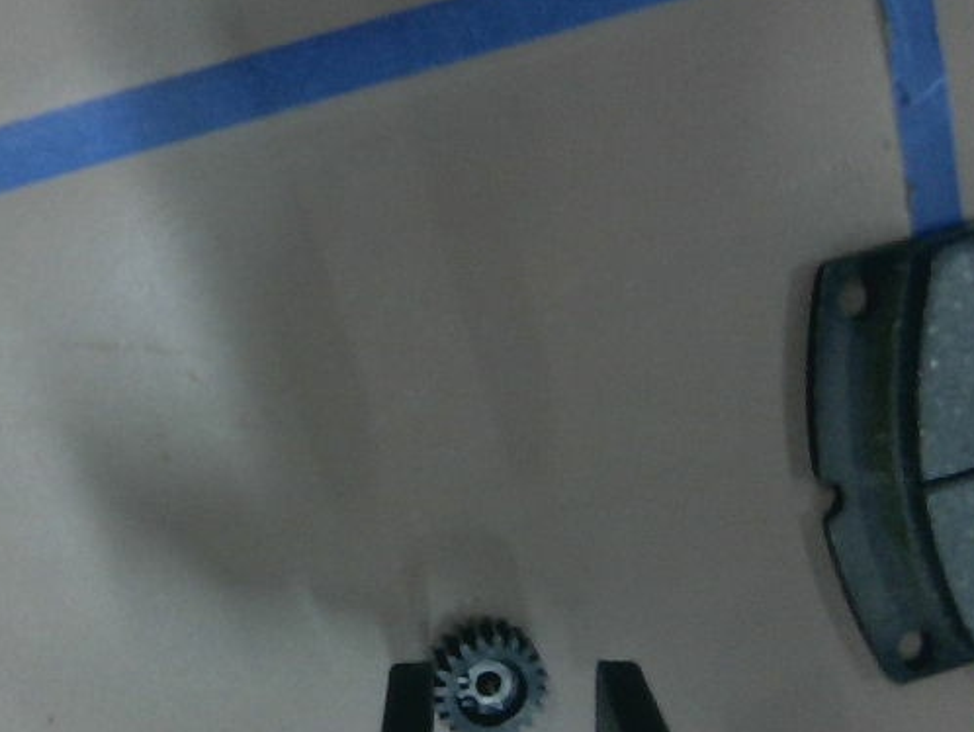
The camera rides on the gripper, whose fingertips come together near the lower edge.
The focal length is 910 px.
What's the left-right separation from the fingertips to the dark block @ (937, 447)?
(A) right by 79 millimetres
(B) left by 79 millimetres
A

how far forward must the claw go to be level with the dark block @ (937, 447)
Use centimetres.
1.3 centimetres

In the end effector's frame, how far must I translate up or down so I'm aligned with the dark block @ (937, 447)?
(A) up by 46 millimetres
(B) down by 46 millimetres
A

